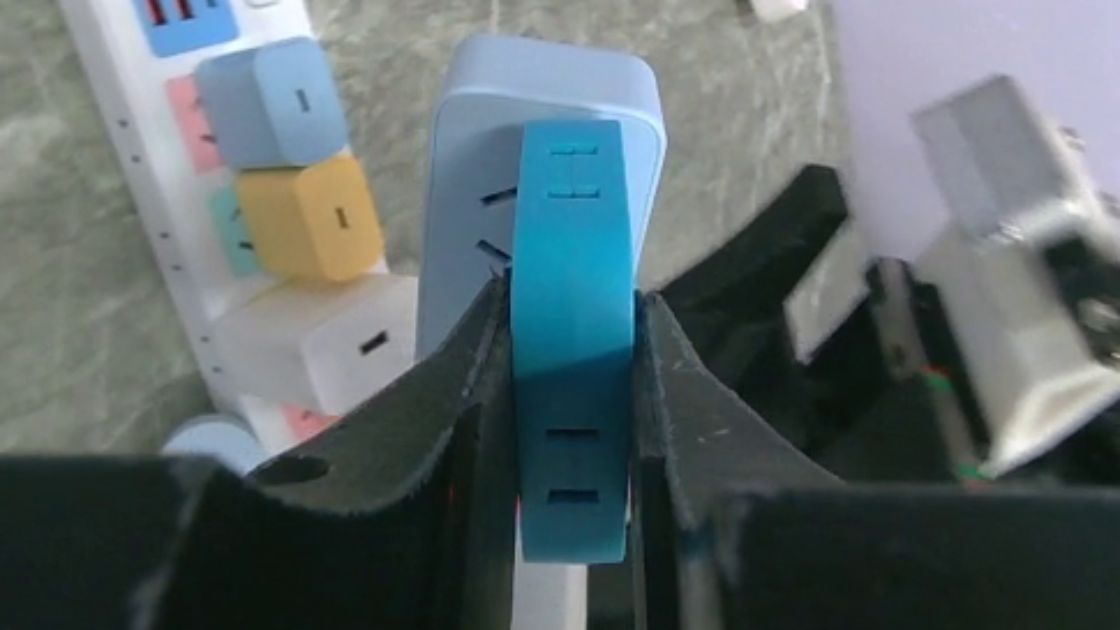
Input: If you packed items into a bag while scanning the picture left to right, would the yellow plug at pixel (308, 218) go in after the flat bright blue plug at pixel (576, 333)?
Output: no
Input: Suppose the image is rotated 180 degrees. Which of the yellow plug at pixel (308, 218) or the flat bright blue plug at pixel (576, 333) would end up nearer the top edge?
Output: the flat bright blue plug
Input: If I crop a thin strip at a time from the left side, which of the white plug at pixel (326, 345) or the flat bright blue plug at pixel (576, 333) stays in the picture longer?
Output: the flat bright blue plug
